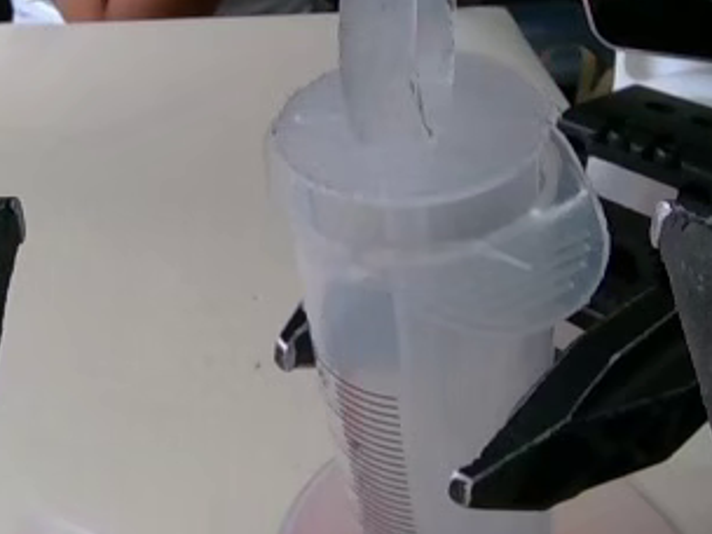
Find the real distance, not the image one, between the surface at x=345, y=59 and the surface at x=605, y=354. Report lengths in mm. Format: JSON
Answer:
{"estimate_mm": 60}
Quick one: depth of the surface at x=628, y=97? Report lengths in mm. Format: JSON
Answer:
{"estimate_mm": 205}
How far is it from the surface at x=443, y=235 over to the surface at x=628, y=97? Report lengths in mm. Format: JSON
Answer:
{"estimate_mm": 102}
farther from camera: the surface at x=605, y=354 or the surface at x=649, y=101? Format: JSON
Answer:
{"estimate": "surface at x=649, y=101"}
For this image, determine the depth of the surface at x=443, y=235. Report lengths in mm. Format: JSON
Answer:
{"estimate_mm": 121}
